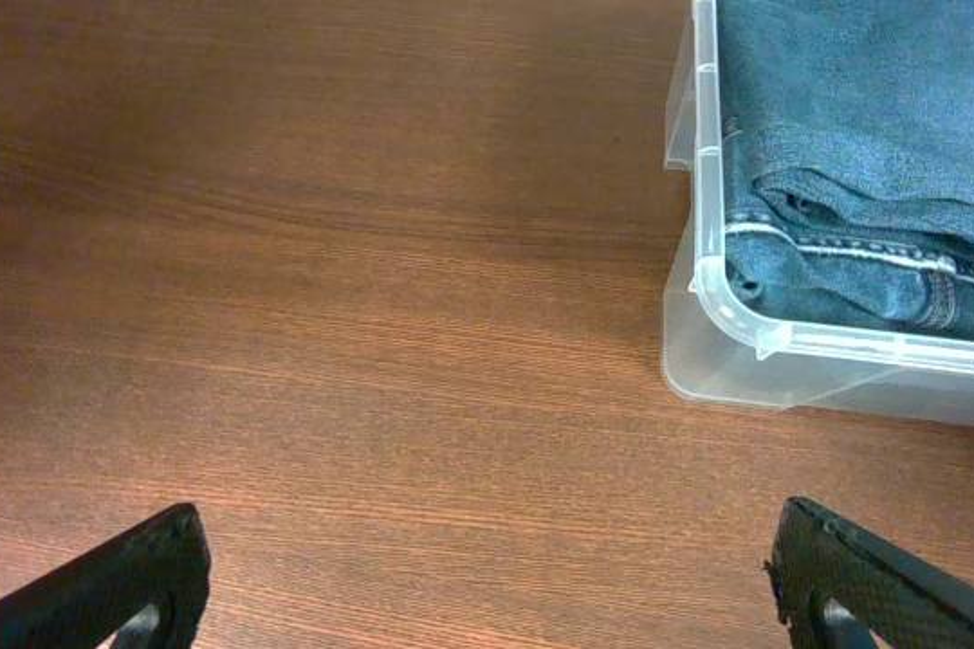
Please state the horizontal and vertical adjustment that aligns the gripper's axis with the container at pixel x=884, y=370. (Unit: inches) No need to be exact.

right 7, down 2

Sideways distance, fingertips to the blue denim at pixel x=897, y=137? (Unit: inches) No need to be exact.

right 7

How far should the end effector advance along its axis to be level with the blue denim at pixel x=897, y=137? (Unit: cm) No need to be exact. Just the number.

21

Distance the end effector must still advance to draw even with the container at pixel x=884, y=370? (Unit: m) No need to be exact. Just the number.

0.14

